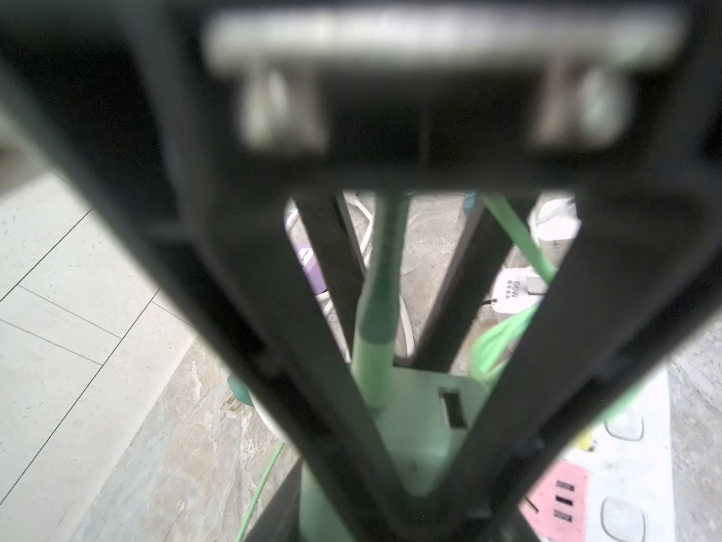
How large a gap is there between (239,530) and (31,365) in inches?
13.06

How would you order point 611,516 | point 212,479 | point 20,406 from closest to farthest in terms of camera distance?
point 611,516 → point 212,479 → point 20,406

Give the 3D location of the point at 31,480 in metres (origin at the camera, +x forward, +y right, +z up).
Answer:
(0.409, -0.382, -0.229)

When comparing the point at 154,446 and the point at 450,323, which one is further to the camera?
the point at 154,446

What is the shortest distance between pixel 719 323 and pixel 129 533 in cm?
53.6

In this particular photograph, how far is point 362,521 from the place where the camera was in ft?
0.173

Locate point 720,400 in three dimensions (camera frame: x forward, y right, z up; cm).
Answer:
(16.3, 19.6, -6.5)

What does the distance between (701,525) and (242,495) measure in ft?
1.056

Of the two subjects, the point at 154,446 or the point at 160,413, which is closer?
the point at 154,446

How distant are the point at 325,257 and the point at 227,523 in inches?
12.45

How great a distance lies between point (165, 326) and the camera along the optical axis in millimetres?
529

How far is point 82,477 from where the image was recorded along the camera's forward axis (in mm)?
442

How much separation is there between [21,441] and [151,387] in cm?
13.3

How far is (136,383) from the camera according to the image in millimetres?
494

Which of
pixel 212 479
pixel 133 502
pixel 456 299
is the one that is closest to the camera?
pixel 456 299

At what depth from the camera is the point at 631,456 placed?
148 millimetres

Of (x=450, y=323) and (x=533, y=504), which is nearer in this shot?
(x=450, y=323)

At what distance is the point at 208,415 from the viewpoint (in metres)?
0.396

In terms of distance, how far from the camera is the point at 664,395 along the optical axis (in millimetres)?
155

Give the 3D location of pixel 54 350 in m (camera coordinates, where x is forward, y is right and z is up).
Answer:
(0.434, -0.373, -0.092)

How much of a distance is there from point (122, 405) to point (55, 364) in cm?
9.4

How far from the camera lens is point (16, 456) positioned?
40.2 cm

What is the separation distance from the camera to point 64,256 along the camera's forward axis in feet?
1.466
